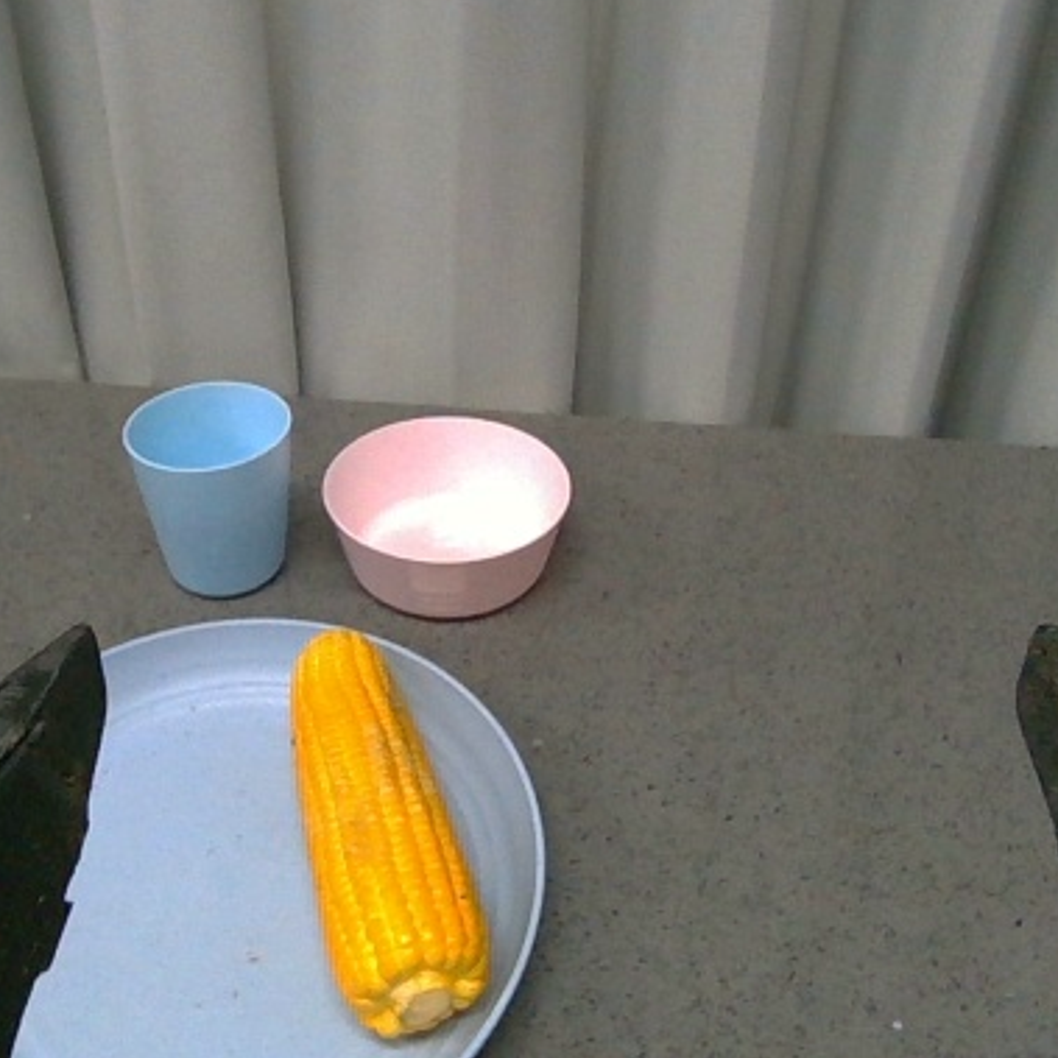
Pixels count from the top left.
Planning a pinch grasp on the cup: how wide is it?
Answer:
0.07 meters
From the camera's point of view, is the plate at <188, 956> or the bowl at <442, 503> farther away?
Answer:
the bowl
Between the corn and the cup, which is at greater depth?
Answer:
the cup
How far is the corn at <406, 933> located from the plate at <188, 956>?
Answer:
0.09 meters
